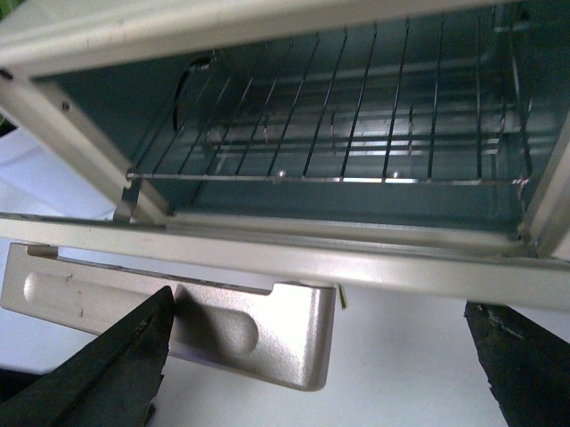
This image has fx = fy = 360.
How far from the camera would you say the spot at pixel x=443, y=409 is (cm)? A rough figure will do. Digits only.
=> 20
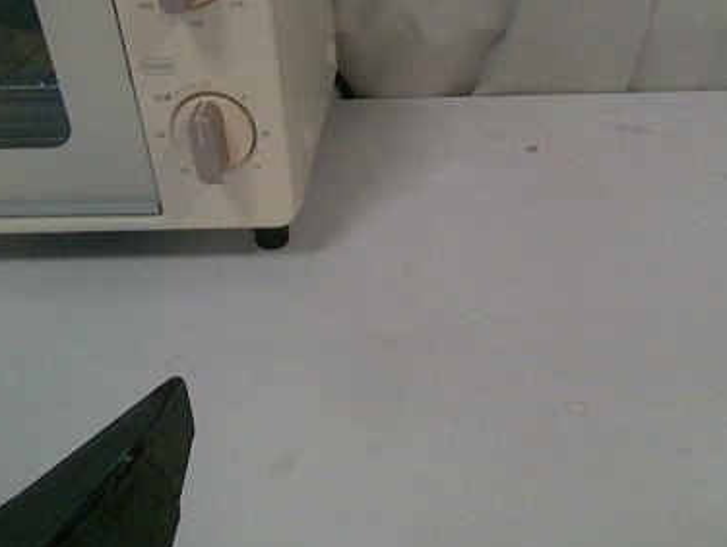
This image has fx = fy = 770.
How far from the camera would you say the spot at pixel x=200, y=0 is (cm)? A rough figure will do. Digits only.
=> 30
